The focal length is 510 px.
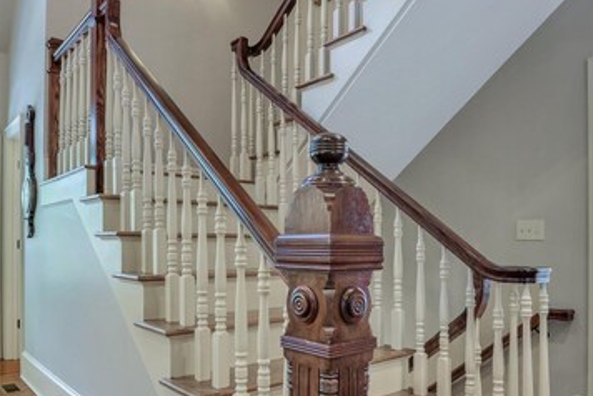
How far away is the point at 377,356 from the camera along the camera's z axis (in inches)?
86.7

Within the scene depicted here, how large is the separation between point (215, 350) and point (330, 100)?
1606 mm

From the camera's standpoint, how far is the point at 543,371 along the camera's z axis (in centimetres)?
194

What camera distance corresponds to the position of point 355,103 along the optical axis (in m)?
2.85

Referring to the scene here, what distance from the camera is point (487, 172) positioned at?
10.4 feet

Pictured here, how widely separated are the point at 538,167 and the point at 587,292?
74 cm

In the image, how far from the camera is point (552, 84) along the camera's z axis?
2.96m

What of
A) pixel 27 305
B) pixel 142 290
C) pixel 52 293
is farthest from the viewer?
pixel 27 305

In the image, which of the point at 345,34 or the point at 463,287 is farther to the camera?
the point at 463,287

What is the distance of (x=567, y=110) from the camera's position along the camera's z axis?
2.90 m

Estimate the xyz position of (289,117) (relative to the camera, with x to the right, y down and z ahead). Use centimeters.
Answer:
(-4, -42, 274)

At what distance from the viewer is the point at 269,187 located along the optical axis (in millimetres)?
2974

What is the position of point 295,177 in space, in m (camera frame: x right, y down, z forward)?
(0.00, -0.09, 2.47)

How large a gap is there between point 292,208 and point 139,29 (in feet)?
10.6

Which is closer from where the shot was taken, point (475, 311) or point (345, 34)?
point (475, 311)

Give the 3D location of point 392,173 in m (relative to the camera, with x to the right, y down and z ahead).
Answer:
(0.64, -0.15, 3.44)

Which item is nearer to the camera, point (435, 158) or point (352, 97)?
point (352, 97)

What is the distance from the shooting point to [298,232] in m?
0.99

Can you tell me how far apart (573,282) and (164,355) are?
2215mm

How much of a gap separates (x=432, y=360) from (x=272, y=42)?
2178 mm

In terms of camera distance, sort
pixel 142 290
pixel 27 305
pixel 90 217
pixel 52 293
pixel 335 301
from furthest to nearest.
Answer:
pixel 27 305, pixel 52 293, pixel 90 217, pixel 142 290, pixel 335 301

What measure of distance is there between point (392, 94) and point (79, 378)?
2300 millimetres

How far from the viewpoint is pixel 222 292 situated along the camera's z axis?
1702 mm
